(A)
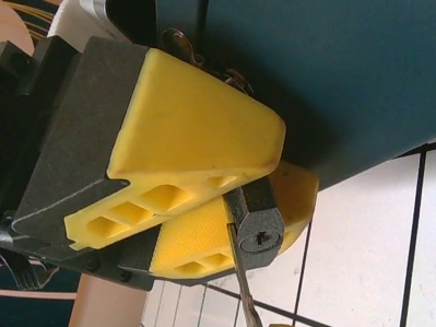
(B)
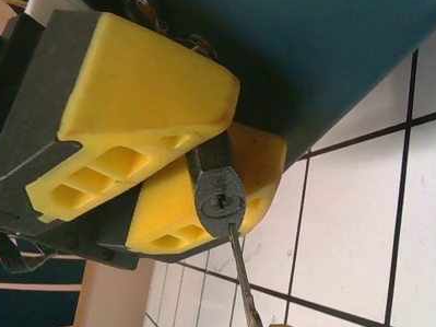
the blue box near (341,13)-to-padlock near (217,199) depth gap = 1.2 in.
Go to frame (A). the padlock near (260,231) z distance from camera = 4.1 in.
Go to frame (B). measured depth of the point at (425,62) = 8.2 in.
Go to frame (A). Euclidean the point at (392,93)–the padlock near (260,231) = 1.7 in.
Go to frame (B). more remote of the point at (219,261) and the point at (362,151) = The point at (219,261).
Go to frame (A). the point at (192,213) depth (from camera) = 5.3 in.
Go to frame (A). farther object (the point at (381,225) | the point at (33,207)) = The point at (381,225).
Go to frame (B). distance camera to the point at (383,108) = 9.2 in.
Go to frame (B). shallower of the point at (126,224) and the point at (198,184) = The point at (198,184).
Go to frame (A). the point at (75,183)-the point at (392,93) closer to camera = The point at (392,93).
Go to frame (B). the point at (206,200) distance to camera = 4.2 in.
